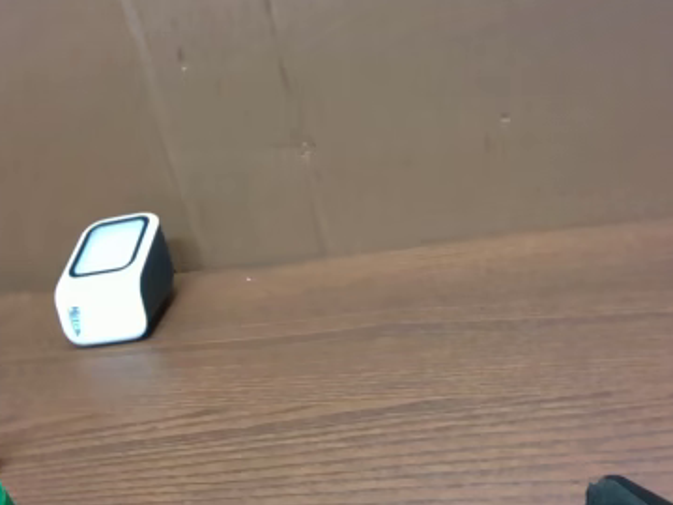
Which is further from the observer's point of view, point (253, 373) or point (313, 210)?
point (313, 210)

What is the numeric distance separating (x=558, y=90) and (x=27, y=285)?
26.29 inches

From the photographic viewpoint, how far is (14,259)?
759mm

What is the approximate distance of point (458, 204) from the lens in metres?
0.617

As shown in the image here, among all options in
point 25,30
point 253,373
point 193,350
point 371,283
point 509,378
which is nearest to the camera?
point 509,378

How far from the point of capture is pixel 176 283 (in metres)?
0.678

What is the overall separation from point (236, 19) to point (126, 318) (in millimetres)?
301

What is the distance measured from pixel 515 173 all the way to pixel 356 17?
0.207 metres

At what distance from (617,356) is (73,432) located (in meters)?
0.396

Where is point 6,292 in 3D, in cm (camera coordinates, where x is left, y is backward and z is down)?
(44.0, -77.6, 5.3)

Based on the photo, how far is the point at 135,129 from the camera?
64.6 cm

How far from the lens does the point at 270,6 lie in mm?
568

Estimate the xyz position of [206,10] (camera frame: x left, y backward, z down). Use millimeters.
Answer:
(124, -580, -230)

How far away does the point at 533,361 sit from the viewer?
420 millimetres

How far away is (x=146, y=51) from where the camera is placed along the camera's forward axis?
0.607m

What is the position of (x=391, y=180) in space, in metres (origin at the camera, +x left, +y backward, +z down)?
(-0.054, -0.618, -0.072)

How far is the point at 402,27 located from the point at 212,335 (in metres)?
0.327

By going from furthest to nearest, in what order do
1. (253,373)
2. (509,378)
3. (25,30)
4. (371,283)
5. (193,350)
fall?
(25,30) → (371,283) → (193,350) → (253,373) → (509,378)

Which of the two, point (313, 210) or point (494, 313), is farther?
point (313, 210)

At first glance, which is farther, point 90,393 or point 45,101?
point 45,101

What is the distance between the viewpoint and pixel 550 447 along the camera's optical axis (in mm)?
347

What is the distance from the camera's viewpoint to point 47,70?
0.635 meters

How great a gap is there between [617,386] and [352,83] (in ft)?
1.161
